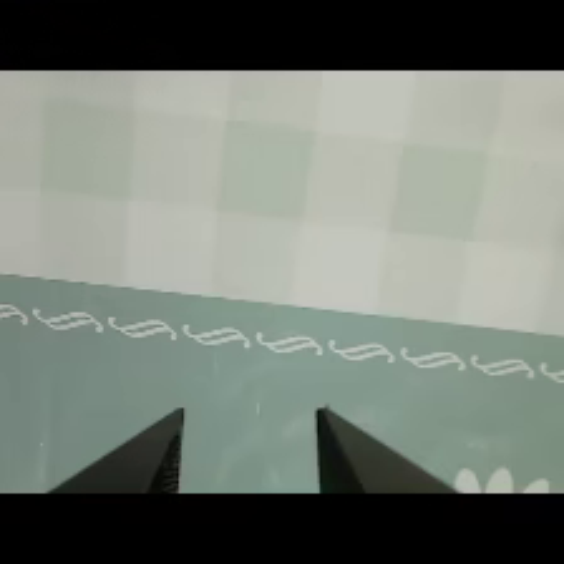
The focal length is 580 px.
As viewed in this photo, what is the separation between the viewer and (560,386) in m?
0.285

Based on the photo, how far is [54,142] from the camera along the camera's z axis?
0.823 feet

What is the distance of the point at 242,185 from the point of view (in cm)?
25.8

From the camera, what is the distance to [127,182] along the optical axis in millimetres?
256

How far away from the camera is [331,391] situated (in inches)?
11.06

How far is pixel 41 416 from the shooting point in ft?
0.915

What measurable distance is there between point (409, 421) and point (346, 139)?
0.139 metres

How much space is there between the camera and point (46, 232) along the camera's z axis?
0.260 meters

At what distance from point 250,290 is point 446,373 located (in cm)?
10.4

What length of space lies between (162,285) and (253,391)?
0.220 feet

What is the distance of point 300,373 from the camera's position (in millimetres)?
278

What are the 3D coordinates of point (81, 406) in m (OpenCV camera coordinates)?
(-0.079, 0.045, 0.278)

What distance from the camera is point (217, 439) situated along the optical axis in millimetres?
284

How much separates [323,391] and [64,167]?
158 mm

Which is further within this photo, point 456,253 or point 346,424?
point 456,253

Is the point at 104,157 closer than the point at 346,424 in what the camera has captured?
No

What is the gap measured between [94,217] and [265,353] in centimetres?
10.1

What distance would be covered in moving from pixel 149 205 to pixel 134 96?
0.046m

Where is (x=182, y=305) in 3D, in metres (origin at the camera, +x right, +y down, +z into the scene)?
(-0.029, -0.004, 0.269)

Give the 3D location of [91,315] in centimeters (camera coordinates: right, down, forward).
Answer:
(-7.1, 0.1, 26.9)
